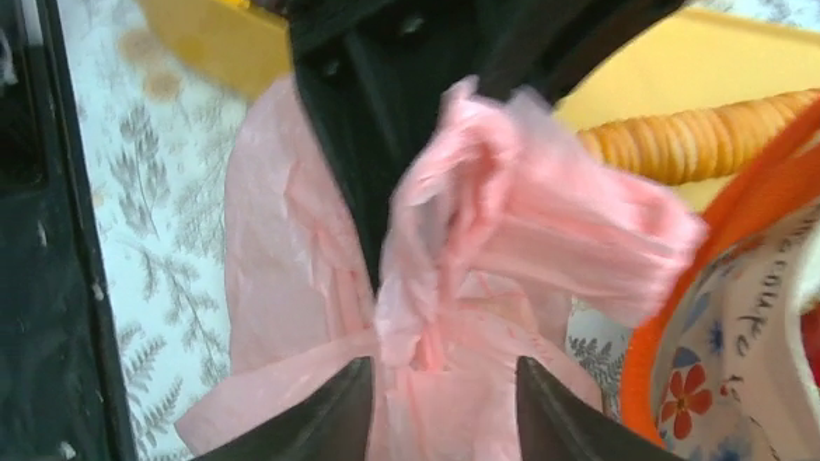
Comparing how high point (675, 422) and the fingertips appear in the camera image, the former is lower.
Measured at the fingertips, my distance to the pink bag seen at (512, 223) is 0.043 meters.
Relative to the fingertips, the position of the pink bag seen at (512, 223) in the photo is higher.
